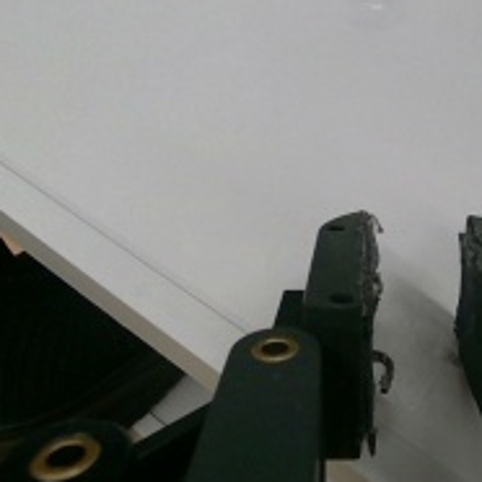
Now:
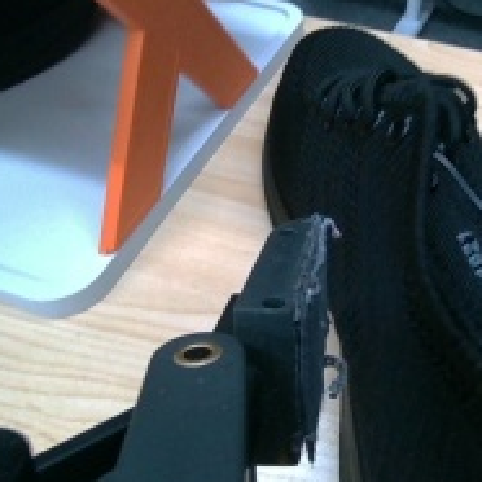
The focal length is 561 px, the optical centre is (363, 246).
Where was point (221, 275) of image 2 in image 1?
out of view
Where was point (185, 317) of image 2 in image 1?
out of view
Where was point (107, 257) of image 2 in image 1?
out of view
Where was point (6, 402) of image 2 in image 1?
out of view
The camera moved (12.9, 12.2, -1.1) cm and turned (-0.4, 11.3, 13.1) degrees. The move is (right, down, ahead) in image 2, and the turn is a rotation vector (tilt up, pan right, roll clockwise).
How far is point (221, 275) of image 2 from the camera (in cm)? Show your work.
Same point in image 1: out of view, so can't triangulate
Depth ≈ 24.6 cm
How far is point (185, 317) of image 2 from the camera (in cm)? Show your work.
Same point in image 1: out of view, so can't triangulate
Depth ≈ 23.1 cm
